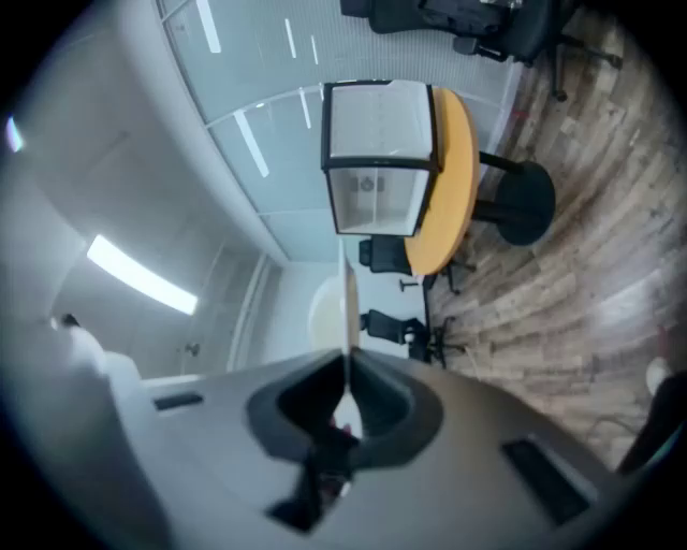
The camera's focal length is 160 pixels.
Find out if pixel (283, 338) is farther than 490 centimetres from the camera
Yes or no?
No
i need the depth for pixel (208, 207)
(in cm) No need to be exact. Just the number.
161
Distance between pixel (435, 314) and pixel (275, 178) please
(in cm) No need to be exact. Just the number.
245
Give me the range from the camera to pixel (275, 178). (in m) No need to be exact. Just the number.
1.30
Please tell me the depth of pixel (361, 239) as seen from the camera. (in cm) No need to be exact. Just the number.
197
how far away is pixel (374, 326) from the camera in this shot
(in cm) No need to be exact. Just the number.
177
